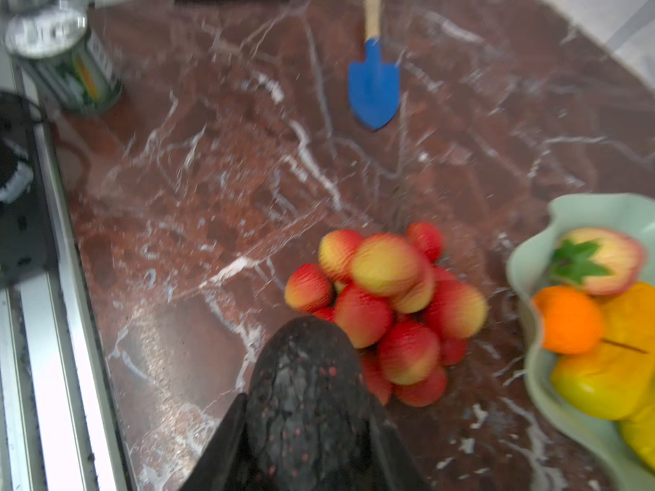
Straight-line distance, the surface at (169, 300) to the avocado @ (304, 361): 0.195 m.
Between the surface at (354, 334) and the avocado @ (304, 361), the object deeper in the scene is the surface at (354, 334).
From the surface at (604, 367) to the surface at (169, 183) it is 0.377 m.
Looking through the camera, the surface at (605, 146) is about 0.363 m away.
